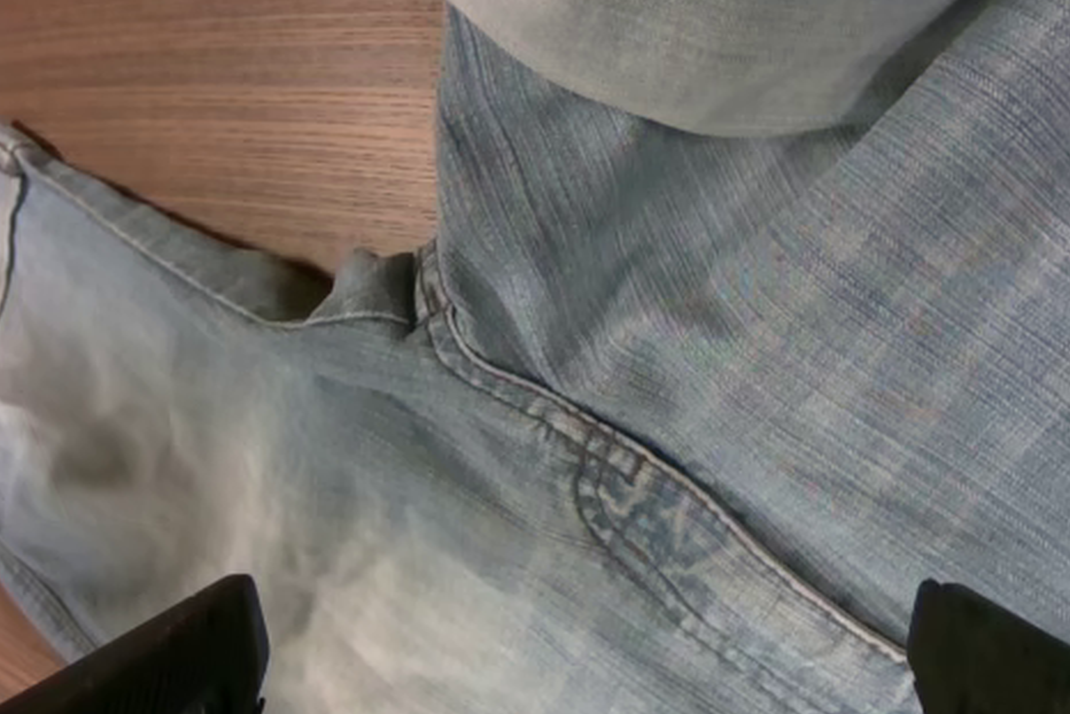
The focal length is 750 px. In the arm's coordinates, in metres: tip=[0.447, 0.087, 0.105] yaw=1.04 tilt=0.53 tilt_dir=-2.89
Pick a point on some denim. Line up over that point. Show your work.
Denim: pixel (777, 375)
Going straight down, the gripper lands at: (769, 450)
Offset right in the image ~ 0.002 m
Offset up in the image ~ 0.020 m
Image right, in the arm's axes = (cos(yaw), sin(yaw)) = (cos(1.04), sin(1.04)) = (0.506, 0.862)
Image up, in the arm's axes = (-sin(yaw), cos(yaw)) = (-0.862, 0.506)
Move = offset right * image right + offset up * image up = 0.002 * (0.506, 0.862) + 0.020 * (-0.862, 0.506) = (-0.016, 0.012) m
Target = tip + move = (0.447, 0.087) + (-0.016, 0.012) = (0.431, 0.099) m
Distance to move = sqrt((-0.016)**2 + 0.012**2) = 0.02000 m
Lined up already (within 0.02 m)? 0.02000 >= 0.02, so no
